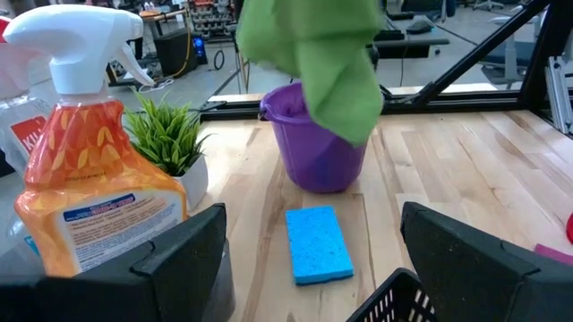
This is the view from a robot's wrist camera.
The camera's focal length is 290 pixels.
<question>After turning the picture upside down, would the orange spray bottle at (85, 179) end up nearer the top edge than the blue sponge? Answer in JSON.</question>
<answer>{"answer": "no"}</answer>
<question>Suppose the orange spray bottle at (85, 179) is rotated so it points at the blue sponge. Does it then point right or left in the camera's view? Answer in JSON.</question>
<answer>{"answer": "right"}</answer>
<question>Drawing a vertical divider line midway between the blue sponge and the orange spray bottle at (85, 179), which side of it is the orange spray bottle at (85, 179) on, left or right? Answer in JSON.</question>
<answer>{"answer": "left"}</answer>
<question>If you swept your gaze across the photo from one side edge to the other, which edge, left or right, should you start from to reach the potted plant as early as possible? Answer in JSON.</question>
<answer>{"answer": "left"}</answer>
